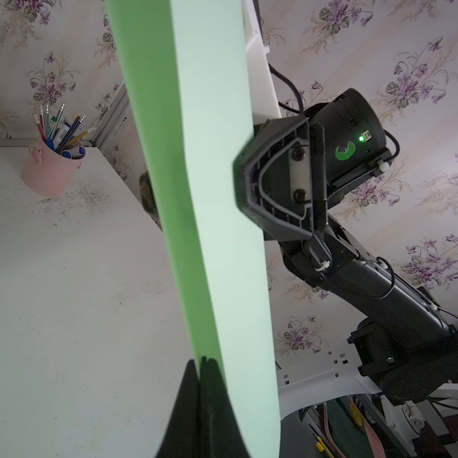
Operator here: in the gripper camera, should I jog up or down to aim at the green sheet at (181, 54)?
Needs to go up.

